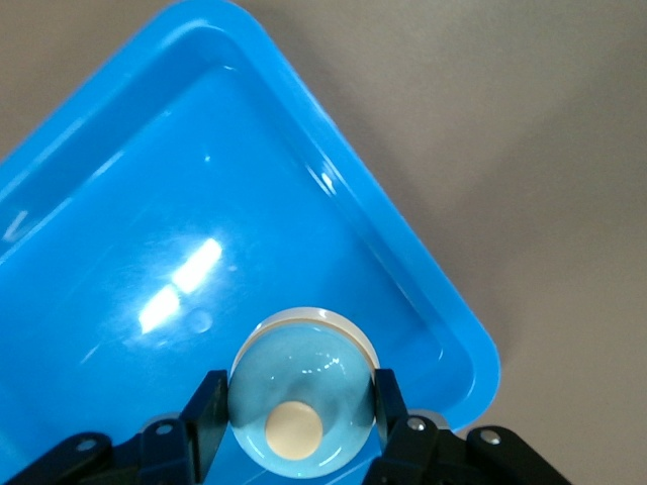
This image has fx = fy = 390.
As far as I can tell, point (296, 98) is 18.9 centimeters from the camera.
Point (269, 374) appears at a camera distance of 13.5 centimeters.
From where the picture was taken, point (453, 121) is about 21.4 centimeters away.
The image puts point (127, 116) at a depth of 21.2 centimeters.
